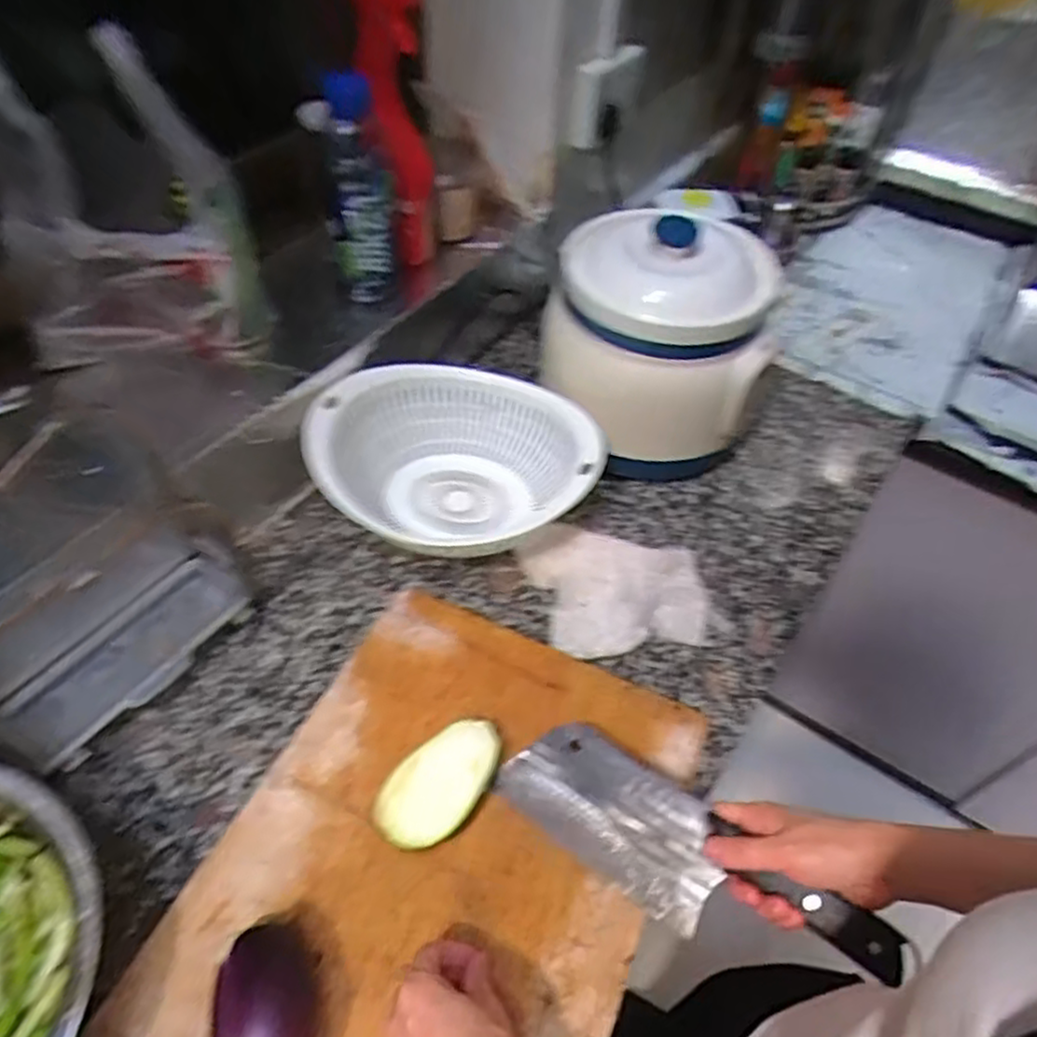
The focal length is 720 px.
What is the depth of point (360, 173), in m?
0.68
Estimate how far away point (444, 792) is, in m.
0.52
